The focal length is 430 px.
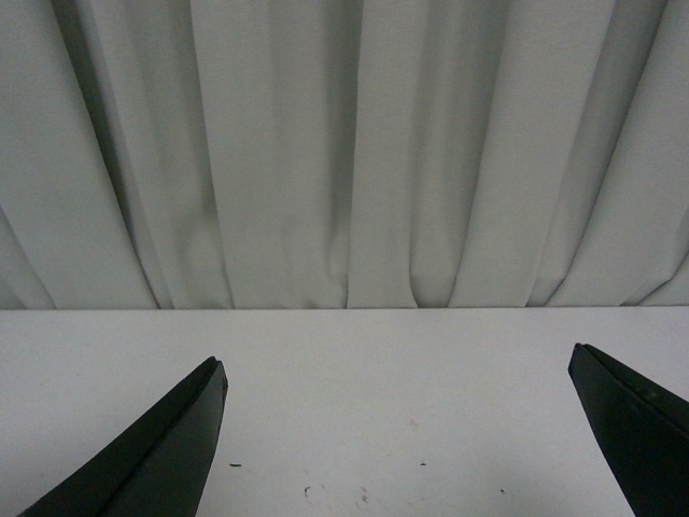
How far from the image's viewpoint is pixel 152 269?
51.7 cm

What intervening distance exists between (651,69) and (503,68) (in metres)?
0.13

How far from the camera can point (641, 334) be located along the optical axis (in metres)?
0.50

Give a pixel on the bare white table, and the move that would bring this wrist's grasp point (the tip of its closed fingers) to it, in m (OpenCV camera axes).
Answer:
[399, 399], offset (0.047, 0.111, 0.323)

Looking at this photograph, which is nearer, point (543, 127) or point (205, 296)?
point (543, 127)

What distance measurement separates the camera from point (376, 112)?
376mm

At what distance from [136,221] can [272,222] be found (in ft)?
0.52

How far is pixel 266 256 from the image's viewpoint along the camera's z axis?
487mm

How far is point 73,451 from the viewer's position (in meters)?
0.38

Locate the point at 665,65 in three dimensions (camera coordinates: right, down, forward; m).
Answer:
(0.272, -0.169, 0.361)

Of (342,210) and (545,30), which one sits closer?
(545,30)

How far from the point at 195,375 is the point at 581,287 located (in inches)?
21.12

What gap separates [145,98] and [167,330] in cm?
26.8

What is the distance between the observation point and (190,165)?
43.5 centimetres

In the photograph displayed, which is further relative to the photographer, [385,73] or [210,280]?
[210,280]

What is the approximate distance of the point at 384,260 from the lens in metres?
0.48

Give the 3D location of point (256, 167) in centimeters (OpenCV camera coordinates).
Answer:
(-8.5, -9.3, 41.4)

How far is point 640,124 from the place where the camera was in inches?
15.50
